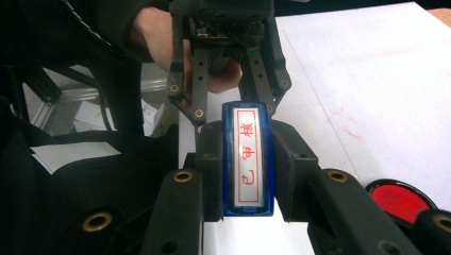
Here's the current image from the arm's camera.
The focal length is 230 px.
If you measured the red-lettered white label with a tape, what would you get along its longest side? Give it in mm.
End to end, the red-lettered white label spans about 40 millimetres.
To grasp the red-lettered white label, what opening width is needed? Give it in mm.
The breadth of the red-lettered white label is about 10 millimetres.
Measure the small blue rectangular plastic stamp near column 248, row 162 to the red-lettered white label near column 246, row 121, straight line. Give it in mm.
A string stretched from the small blue rectangular plastic stamp near column 248, row 162 to the red-lettered white label near column 246, row 121 would measure 17 millimetres.
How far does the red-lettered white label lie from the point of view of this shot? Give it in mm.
The estimated depth of the red-lettered white label from the camera is 97 millimetres.
